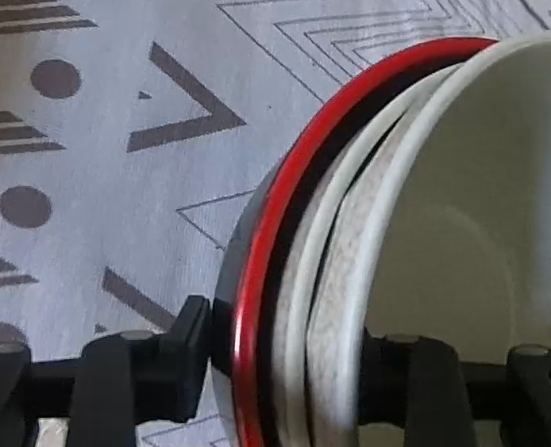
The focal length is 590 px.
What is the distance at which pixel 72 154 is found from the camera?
195 millimetres

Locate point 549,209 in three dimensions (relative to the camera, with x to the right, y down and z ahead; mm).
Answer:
(90, -3, 180)

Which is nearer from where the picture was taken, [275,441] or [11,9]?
[275,441]

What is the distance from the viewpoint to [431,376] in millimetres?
91

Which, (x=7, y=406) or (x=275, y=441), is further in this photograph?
(x=275, y=441)

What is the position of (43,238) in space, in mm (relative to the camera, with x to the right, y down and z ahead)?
(-78, 6, 189)

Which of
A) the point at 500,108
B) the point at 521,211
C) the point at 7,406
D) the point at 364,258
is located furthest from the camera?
the point at 521,211

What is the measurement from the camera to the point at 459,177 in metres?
0.18

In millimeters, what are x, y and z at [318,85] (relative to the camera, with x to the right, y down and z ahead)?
(18, -57, 239)

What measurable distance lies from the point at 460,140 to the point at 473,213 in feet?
0.10

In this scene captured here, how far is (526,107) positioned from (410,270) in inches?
2.40

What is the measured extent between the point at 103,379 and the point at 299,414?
0.124ft

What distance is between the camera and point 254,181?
0.22 m

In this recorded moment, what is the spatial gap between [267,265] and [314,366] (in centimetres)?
2.2

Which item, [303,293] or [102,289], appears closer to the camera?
[303,293]

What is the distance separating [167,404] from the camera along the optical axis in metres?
0.10

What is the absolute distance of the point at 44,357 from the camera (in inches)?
7.29

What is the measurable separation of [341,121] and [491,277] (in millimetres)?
98

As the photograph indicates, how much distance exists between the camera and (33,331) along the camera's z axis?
0.18m

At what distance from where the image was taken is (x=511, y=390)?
9.2 cm

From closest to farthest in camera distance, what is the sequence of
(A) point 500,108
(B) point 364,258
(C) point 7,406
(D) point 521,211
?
(C) point 7,406
(B) point 364,258
(A) point 500,108
(D) point 521,211

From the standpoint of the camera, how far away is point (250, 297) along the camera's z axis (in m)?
0.11
